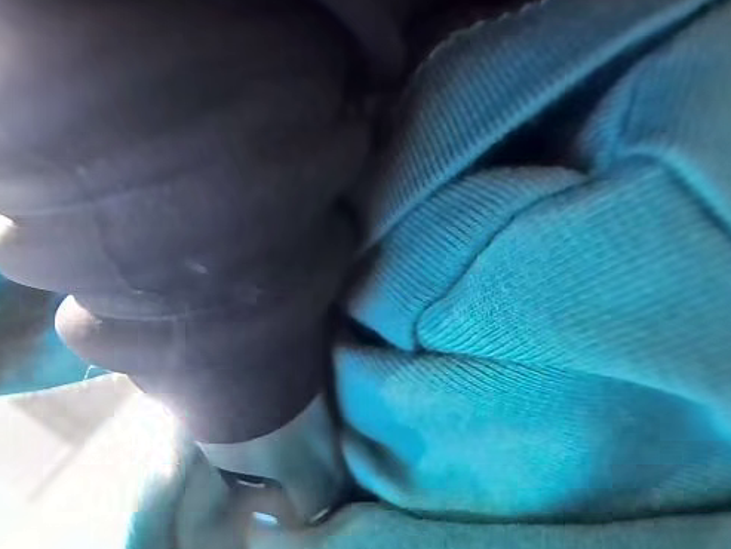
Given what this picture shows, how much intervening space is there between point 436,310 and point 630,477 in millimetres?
36

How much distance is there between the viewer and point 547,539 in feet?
0.198

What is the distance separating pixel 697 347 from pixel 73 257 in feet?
0.262

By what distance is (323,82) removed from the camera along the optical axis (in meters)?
0.059

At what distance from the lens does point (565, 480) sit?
0.196 ft

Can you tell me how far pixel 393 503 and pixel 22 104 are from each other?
0.238 ft

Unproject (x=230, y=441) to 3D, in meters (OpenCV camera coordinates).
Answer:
(-0.022, 0.027, 0.069)

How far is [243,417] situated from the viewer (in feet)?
0.221

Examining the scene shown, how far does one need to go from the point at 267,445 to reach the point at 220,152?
0.046 meters

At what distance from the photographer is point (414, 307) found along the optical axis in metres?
0.061

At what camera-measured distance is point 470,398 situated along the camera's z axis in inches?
2.34

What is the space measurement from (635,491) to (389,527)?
3.6 cm

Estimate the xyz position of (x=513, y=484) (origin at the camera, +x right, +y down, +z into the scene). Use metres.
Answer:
(0.021, 0.030, 0.061)

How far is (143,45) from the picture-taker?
48mm

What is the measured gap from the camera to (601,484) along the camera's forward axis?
0.060 m

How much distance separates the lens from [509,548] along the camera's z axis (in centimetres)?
6.1

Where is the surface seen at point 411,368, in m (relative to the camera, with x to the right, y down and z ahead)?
(0.007, 0.013, 0.062)

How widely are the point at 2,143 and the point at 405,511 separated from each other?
0.074 meters
